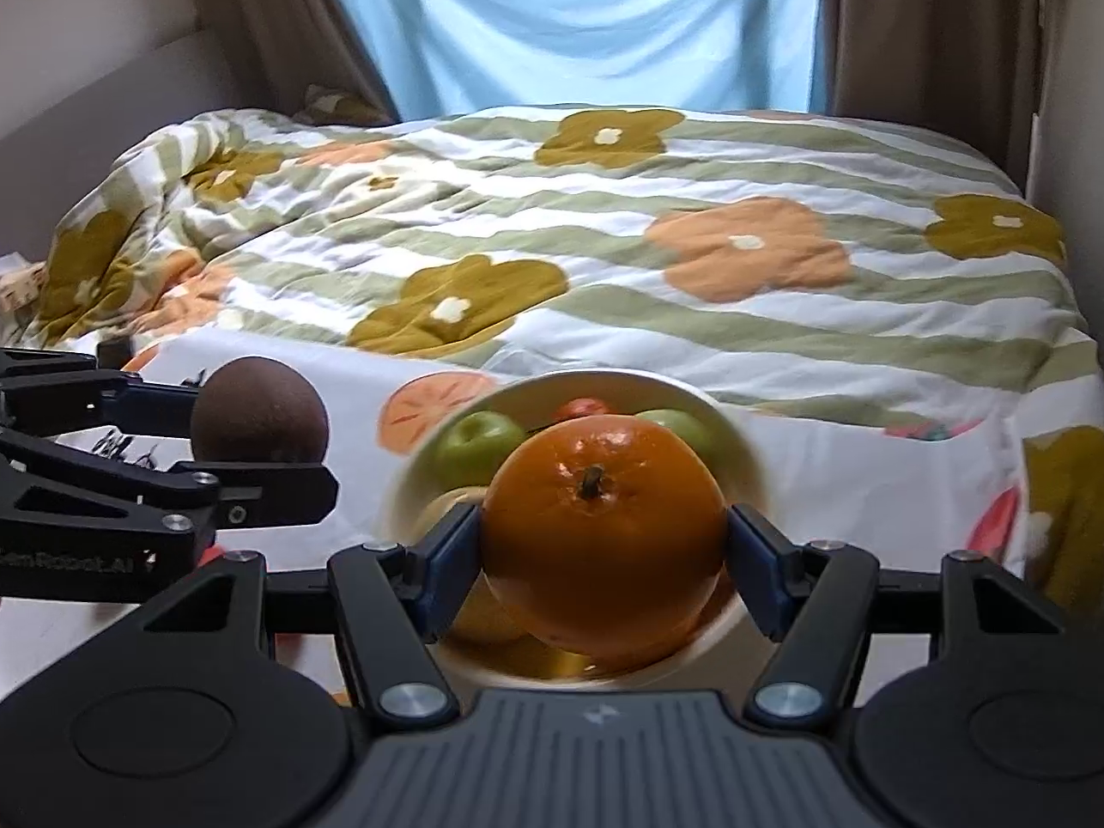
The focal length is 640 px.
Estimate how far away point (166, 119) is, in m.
1.322
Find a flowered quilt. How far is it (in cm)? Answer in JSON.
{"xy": [869, 275], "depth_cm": 78.3}
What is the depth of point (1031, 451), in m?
0.510
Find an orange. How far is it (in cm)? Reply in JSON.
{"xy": [601, 523], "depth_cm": 11.8}
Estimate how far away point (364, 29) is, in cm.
158.2
